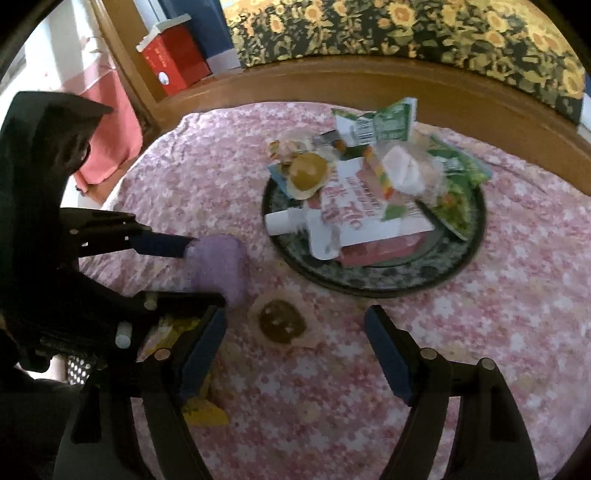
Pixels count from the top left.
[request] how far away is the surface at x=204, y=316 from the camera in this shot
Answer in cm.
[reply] 9.8 centimetres.
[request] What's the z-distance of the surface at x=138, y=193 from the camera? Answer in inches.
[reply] 11.3 inches.
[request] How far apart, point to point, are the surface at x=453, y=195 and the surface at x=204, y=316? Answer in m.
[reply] 0.160 metres.
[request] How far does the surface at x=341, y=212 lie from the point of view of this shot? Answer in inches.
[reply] 5.1 inches.
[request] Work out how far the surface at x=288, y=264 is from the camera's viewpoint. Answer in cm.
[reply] 14.1 centimetres.
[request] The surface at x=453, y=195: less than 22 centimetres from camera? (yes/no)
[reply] Yes.
